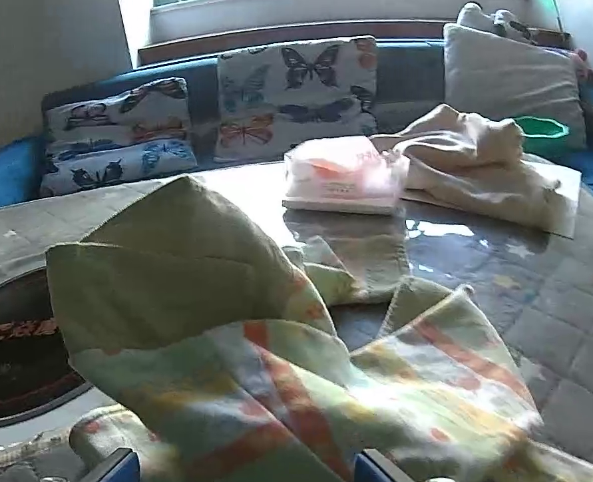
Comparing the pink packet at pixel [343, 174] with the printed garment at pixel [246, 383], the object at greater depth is the pink packet.
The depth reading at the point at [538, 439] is 23.3 cm.
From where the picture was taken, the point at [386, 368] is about 26.7 cm away.
